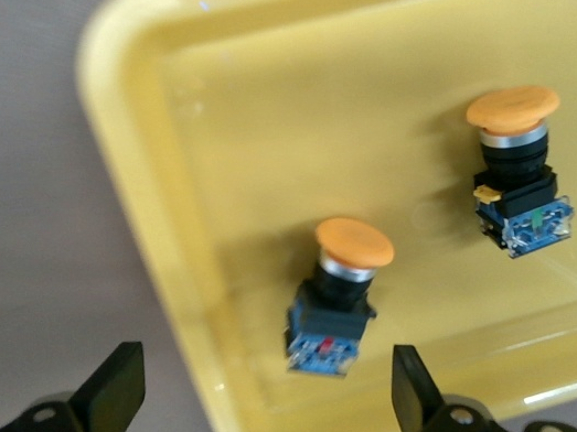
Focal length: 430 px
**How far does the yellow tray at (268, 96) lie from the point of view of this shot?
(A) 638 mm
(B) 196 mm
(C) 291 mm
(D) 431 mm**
B

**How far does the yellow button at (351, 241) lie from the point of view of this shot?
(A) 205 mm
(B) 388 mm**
A

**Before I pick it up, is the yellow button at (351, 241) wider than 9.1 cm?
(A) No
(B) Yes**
A

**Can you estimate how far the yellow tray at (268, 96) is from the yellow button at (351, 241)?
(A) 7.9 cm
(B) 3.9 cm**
A

